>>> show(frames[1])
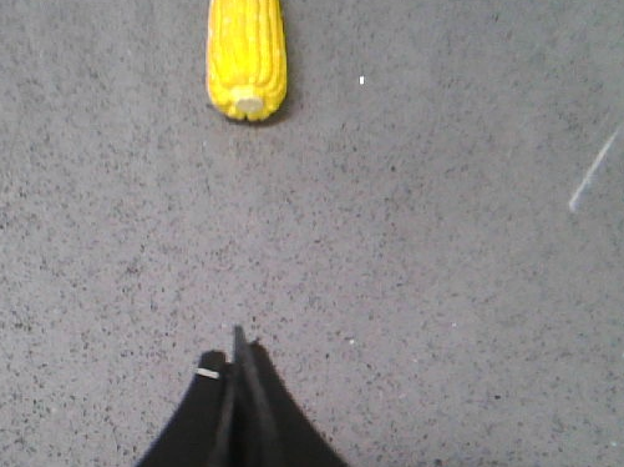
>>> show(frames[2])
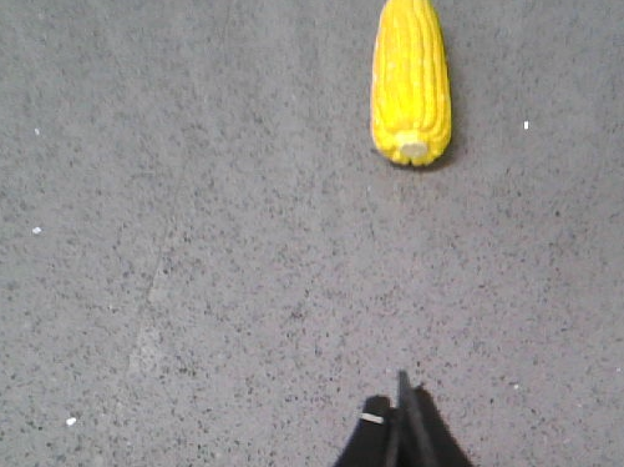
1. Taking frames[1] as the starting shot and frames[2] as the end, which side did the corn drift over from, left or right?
left
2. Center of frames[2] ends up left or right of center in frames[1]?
left
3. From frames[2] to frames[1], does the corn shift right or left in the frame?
left
